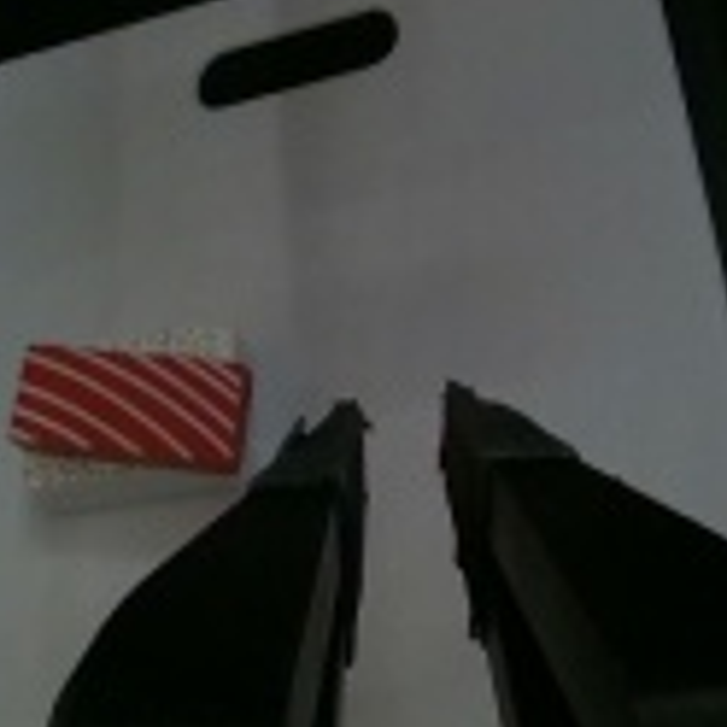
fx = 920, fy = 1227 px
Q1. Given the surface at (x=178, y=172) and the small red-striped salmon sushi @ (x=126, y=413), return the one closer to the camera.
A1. The small red-striped salmon sushi @ (x=126, y=413)

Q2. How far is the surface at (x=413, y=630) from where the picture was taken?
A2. 28.0 cm

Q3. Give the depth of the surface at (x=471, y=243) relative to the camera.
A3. 31.9 cm

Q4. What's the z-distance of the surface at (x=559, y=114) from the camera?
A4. 32.8 cm

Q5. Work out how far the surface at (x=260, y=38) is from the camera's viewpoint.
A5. 36.7 cm

